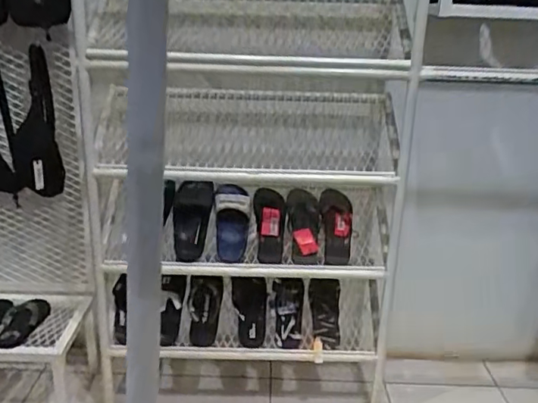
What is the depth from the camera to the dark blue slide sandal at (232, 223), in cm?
163.7
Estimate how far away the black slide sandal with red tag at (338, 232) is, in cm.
167.2
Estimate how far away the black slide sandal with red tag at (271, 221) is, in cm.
164.8
